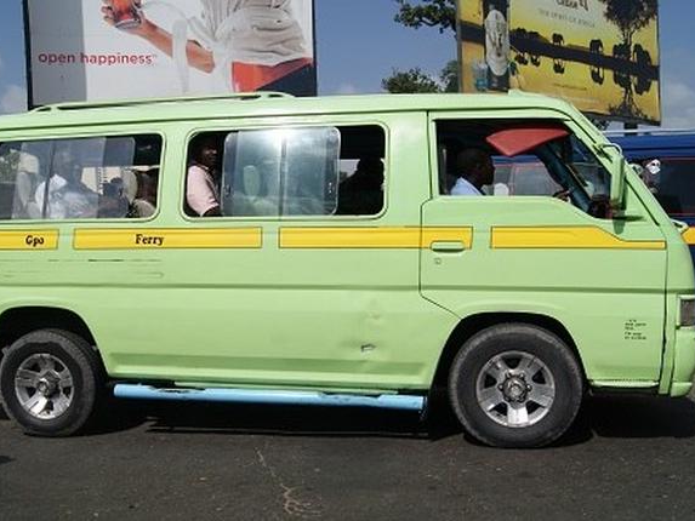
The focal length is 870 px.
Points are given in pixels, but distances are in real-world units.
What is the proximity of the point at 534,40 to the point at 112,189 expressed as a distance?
17.8 m

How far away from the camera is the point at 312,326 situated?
5.71 metres

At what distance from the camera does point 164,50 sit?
18.5m

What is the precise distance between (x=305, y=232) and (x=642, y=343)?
221cm

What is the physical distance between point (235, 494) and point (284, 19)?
15741 mm

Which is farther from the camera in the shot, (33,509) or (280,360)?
(280,360)

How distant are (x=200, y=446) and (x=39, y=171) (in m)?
2.30

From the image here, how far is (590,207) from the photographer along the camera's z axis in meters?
5.68

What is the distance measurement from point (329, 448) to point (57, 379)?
207cm

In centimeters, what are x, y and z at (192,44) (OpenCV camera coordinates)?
(-338, -471, 1868)

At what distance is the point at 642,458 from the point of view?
218 inches

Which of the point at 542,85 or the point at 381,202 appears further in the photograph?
the point at 542,85

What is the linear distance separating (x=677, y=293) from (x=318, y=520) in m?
2.61

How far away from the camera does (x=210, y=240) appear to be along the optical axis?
578 centimetres

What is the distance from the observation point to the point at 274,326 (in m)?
5.75

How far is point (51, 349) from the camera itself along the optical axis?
612 cm

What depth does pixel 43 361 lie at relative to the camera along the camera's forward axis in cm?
621

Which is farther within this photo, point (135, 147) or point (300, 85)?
point (300, 85)

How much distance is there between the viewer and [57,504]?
4.75m

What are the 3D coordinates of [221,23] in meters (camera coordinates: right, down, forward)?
(-2.77, -5.21, 18.88)

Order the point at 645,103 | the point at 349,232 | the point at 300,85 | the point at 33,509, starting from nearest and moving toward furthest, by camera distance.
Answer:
1. the point at 33,509
2. the point at 349,232
3. the point at 300,85
4. the point at 645,103

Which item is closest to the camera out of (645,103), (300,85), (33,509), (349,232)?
(33,509)

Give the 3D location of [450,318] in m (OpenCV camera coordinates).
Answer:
(0.66, 0.37, 5.58)
